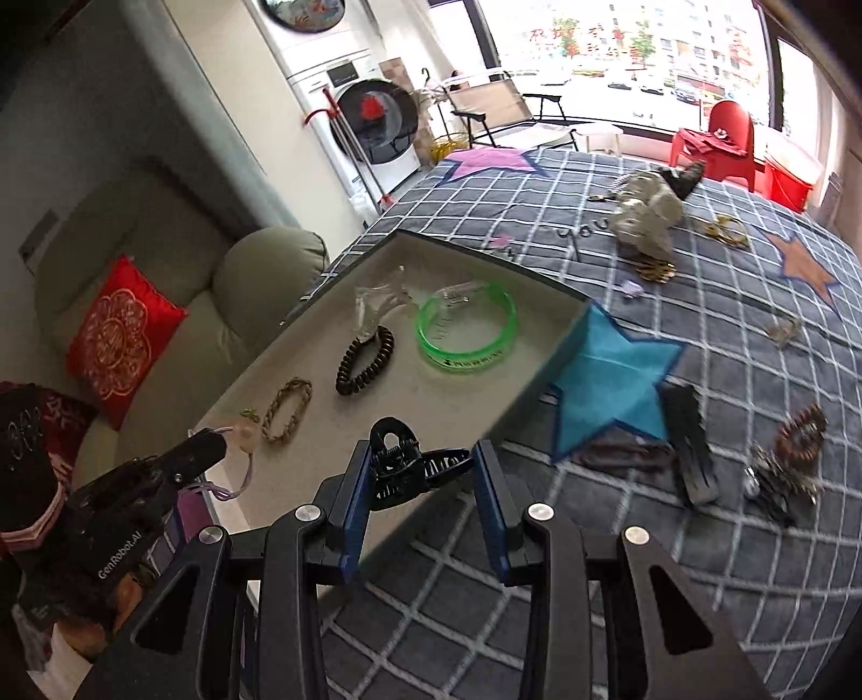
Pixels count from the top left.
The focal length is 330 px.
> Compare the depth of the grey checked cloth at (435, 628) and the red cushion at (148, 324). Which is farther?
red cushion
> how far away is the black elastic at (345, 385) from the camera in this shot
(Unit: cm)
25
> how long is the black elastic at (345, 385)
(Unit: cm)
6
